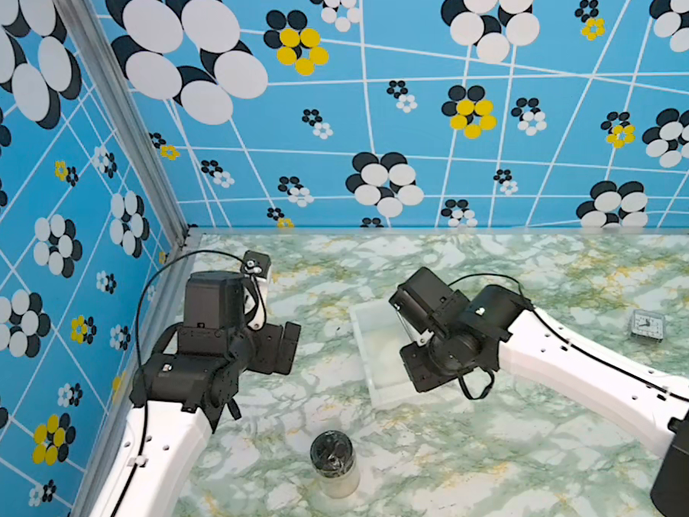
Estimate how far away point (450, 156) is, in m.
1.13
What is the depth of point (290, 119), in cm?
106.2
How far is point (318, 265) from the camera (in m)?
1.18
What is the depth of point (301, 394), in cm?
98.3
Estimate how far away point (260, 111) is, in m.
1.04
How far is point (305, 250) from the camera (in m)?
1.20
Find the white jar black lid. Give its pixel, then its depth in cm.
(332, 454), 79.7 cm
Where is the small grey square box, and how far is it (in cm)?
(650, 325), 104.1 cm
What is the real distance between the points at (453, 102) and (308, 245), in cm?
42.7
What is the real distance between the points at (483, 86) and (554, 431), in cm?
61.7
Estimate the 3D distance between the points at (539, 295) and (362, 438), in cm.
44.7
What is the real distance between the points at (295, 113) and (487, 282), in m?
0.50
